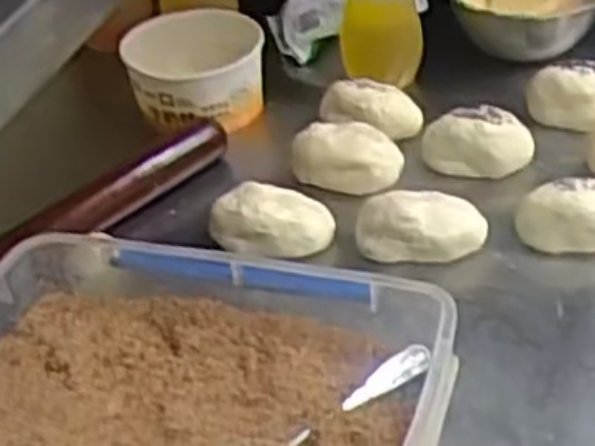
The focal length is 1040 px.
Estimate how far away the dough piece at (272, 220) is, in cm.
82.3
